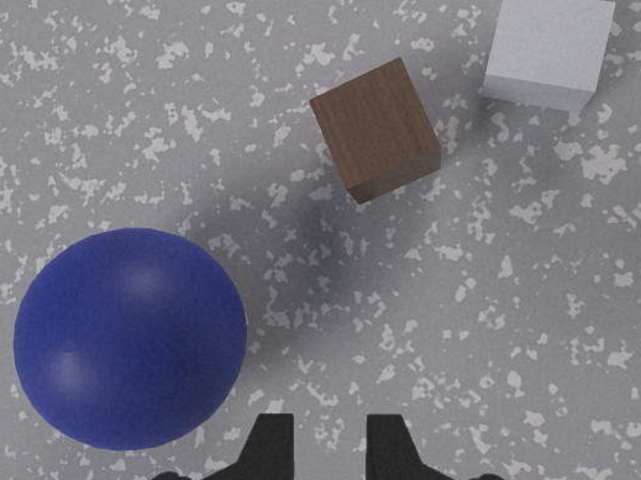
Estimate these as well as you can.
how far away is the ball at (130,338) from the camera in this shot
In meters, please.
Approx. 0.145 m.
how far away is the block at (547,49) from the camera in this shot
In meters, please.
Approx. 0.174 m.
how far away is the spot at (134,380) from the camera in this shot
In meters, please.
Approx. 0.146 m.
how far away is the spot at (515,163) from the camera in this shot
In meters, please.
Approx. 0.192 m.
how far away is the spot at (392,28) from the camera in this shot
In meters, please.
Approx. 0.205 m.
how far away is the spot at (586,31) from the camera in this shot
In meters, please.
Approx. 0.172 m.
